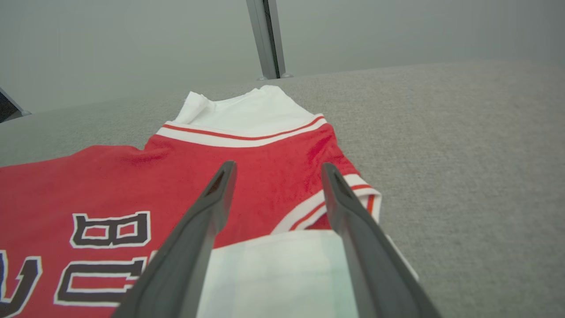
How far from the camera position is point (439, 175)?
141 mm

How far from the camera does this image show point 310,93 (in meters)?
0.249

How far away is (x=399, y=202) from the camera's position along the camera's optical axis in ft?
0.429

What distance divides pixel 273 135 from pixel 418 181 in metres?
0.114

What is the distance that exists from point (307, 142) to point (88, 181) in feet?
0.620

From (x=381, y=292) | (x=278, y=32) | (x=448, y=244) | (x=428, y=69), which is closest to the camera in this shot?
(x=381, y=292)

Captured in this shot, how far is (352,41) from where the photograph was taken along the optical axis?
51.1 cm

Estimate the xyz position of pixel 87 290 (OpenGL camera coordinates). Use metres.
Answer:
(-0.113, -0.078, -0.118)

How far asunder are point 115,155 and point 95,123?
140 mm

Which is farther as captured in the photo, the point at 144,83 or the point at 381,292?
the point at 144,83

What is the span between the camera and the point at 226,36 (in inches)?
20.78

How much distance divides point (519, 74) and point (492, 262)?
24.6cm

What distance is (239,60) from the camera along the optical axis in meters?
0.563

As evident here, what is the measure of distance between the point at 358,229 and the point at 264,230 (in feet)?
0.235

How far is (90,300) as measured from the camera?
0.115m

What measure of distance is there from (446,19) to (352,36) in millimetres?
200

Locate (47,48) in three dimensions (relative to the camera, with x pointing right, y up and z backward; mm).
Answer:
(-693, 320, -593)

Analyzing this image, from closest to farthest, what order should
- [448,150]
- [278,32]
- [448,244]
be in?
1. [448,244]
2. [448,150]
3. [278,32]

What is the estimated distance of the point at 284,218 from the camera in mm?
134

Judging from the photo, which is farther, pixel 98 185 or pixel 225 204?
pixel 98 185

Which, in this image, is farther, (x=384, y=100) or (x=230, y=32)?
(x=230, y=32)

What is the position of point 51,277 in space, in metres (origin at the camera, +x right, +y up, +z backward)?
(-0.146, -0.076, -0.126)

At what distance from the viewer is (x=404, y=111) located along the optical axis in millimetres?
197
